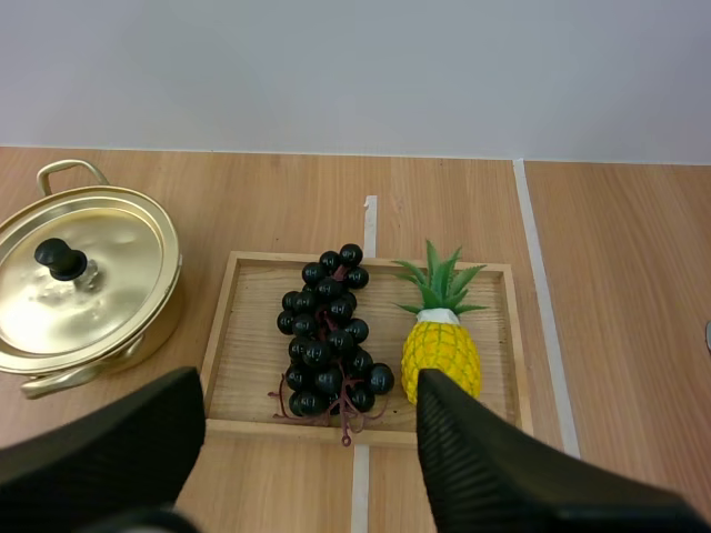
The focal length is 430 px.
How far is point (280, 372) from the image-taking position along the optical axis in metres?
0.364

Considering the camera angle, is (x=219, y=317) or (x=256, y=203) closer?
(x=219, y=317)

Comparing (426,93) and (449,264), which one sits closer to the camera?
(449,264)

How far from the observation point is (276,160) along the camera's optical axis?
49.3 cm

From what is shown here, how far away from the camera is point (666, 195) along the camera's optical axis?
45.8 centimetres

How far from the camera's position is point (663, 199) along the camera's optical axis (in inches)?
17.99

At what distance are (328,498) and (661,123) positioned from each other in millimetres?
474

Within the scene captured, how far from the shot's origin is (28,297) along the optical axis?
328mm

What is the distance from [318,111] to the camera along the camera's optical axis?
44.5 cm

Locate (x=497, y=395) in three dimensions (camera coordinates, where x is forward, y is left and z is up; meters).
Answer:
(0.352, -0.113, -0.103)

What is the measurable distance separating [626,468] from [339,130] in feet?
1.320

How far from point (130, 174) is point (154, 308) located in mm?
240

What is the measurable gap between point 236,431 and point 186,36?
0.339 m

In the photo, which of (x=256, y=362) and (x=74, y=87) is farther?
(x=74, y=87)

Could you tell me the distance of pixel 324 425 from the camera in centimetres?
33.5

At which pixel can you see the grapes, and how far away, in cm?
(328,334), 33.5 cm

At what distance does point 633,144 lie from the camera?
18.16 inches

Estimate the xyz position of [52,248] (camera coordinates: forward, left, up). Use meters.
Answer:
(0.316, 0.226, 0.016)
